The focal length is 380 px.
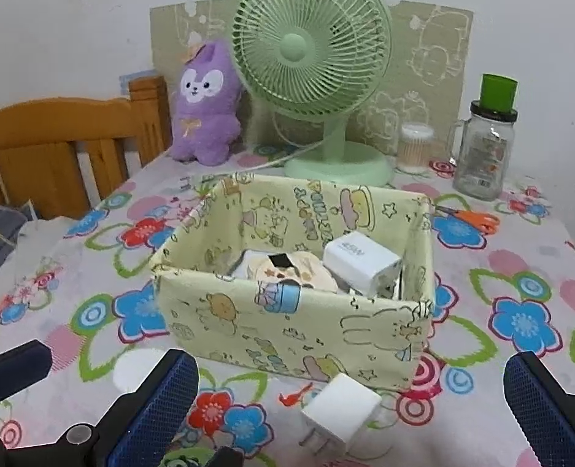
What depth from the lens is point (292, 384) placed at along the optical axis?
279mm

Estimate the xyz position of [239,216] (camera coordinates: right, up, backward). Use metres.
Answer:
(-0.049, 0.017, -0.380)

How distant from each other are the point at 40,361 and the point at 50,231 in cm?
58.7

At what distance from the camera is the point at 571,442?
0.182 ft

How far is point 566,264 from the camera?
1.231 feet

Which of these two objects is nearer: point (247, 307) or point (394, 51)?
point (247, 307)

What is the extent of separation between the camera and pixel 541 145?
0.571 meters

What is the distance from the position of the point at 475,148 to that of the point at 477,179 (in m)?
0.047

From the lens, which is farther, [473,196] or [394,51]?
[394,51]

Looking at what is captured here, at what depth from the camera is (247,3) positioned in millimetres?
410

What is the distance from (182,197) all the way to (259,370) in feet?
1.083

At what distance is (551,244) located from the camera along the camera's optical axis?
41.1cm

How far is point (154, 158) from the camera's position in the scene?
0.745 m

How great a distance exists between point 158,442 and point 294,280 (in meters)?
0.233

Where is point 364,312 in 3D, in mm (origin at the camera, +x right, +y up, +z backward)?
(45, -47, -218)

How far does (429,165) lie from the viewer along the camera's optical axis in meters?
0.617

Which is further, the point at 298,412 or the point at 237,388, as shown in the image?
the point at 237,388

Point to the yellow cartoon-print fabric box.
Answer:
[292,324]
